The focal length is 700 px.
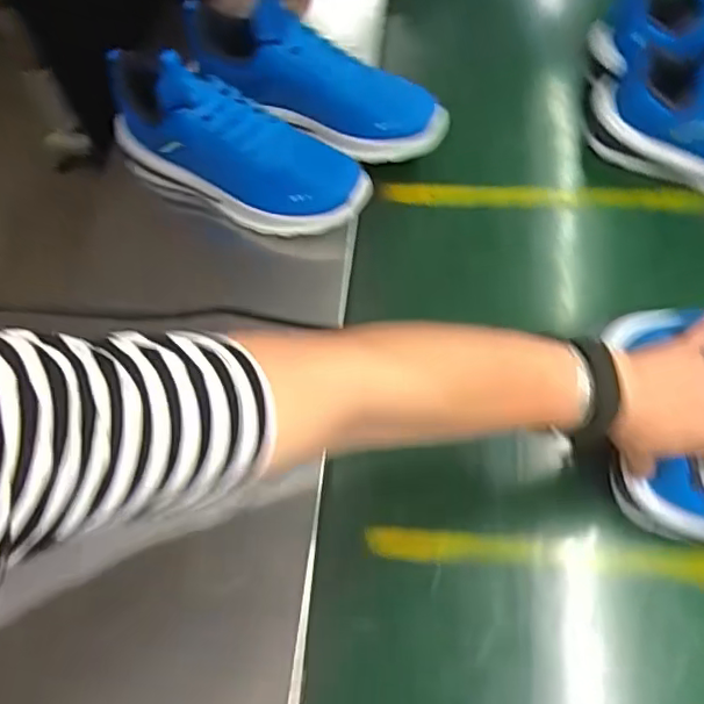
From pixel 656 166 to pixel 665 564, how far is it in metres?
0.370

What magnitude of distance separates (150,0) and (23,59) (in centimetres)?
84.4

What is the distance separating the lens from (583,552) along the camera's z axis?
56.1cm

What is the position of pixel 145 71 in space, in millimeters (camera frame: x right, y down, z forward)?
(-181, -246, 613)

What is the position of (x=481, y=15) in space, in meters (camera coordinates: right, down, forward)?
(0.176, -0.458, 0.953)

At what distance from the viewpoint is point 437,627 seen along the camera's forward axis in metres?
0.529

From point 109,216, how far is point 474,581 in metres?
1.255

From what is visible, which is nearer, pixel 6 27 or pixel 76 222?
pixel 6 27

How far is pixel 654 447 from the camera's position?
43.9 centimetres

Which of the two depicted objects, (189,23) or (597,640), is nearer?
(597,640)

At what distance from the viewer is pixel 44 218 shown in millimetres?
1585

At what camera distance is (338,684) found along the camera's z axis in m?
0.516

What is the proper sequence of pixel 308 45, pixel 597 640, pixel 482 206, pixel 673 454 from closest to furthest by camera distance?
pixel 673 454 → pixel 597 640 → pixel 308 45 → pixel 482 206

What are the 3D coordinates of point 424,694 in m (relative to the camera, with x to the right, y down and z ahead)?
(0.053, 0.252, 0.515)

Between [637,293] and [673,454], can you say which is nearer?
[673,454]

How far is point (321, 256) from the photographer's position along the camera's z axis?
26.73 inches

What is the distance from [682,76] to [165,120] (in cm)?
47.2

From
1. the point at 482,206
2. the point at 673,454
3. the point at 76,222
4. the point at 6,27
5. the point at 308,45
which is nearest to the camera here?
the point at 673,454

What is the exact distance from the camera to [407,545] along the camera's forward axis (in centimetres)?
56.0

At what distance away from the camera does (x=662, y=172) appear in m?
0.675

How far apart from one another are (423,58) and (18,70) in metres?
0.883

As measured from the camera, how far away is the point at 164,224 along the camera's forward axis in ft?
4.853

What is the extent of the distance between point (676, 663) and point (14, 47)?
1458mm
